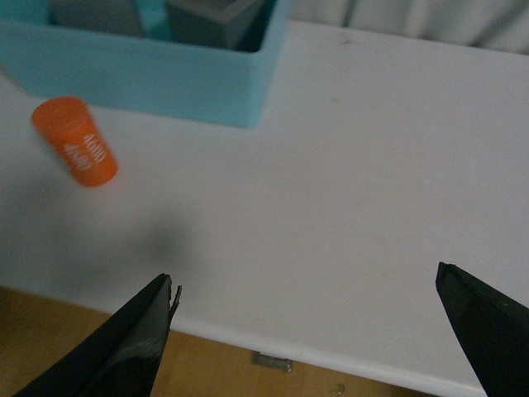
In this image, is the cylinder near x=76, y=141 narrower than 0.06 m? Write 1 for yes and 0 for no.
1
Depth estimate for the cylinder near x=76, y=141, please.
About 286 mm.
